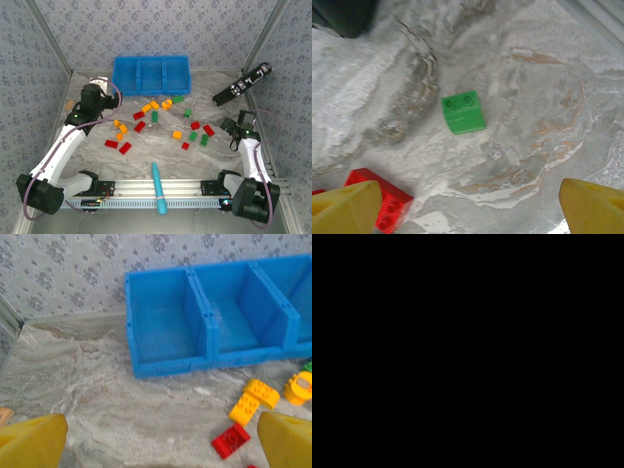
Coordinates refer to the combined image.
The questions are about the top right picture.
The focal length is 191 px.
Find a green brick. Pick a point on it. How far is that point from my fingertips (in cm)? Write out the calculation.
Where the fingertips would meet: at (470, 189), depth ≈ 9.3 cm
Green brick: at (463, 112), depth ≈ 16.0 cm
Ahead = object depth - fingertip depth = 16.0 - 9.3 = 6.7 cm
Right of the fingertips ≈ -0.5 cm
Down from the fingertips ≈ -3.9 cm
Distance = sqrt(ahead^2 + right^2 + down^2) = sqrt(6.7^2 + (-0.5)^2 + (-3.9)^2) = 7.8 cm
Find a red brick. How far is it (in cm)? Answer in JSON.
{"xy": [393, 199], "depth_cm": 17.0}
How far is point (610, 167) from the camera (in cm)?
16.0
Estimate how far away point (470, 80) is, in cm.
19.3
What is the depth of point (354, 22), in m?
0.19
